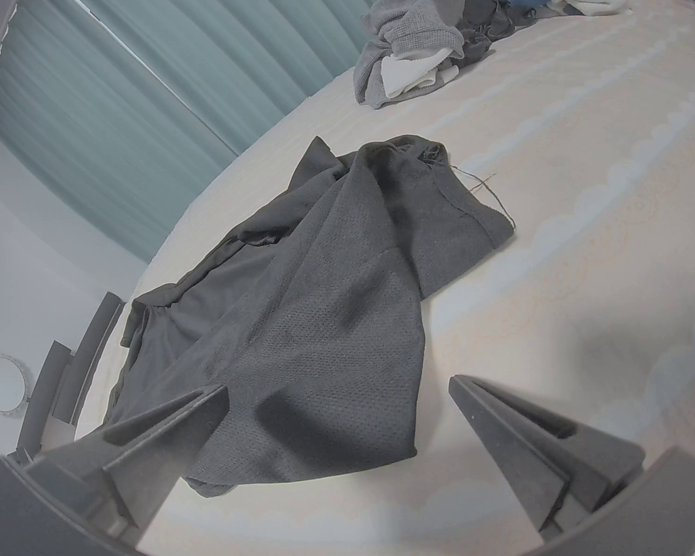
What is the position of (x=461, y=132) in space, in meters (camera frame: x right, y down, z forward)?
(0.093, -0.115, 0.166)

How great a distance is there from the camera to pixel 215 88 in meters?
1.076

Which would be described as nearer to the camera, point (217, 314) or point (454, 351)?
point (454, 351)

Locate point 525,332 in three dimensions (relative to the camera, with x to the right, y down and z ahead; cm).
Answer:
(6.8, 2.1, 8.0)

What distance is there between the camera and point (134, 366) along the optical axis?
0.296 m

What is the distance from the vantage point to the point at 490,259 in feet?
0.341

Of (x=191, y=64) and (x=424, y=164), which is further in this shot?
(x=191, y=64)

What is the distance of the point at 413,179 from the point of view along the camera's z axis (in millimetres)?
161

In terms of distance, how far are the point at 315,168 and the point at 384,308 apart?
0.156 m

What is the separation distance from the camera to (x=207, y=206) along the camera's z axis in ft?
2.377

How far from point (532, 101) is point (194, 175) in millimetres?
1923

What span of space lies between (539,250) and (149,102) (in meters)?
1.972

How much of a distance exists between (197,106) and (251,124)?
37.7 centimetres

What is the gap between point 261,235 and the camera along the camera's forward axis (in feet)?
0.767

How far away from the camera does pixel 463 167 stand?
5.74 inches

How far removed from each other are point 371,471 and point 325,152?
0.236 meters

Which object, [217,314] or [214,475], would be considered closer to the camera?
[214,475]

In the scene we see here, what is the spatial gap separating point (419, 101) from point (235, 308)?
302 millimetres

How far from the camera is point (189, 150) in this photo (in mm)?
1323

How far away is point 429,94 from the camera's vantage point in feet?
0.781

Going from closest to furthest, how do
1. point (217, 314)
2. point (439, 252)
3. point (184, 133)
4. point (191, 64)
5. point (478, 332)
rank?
1. point (478, 332)
2. point (439, 252)
3. point (217, 314)
4. point (191, 64)
5. point (184, 133)

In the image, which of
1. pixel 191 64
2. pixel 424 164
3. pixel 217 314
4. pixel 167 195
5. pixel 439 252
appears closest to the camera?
pixel 439 252

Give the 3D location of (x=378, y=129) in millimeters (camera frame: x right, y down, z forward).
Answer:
(38, -173, 255)
